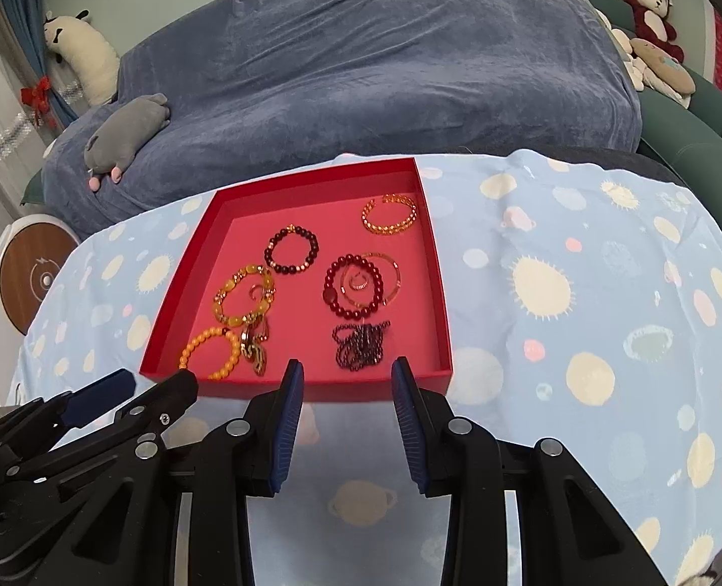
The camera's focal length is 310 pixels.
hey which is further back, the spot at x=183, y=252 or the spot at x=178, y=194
That's the spot at x=178, y=194.
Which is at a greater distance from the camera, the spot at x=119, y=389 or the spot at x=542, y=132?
That's the spot at x=542, y=132.
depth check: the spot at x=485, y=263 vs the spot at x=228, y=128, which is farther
That's the spot at x=228, y=128.
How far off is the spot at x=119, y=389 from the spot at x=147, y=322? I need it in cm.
Somewhere around 20.3 centimeters.
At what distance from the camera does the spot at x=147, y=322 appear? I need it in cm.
Around 30.5 centimeters.
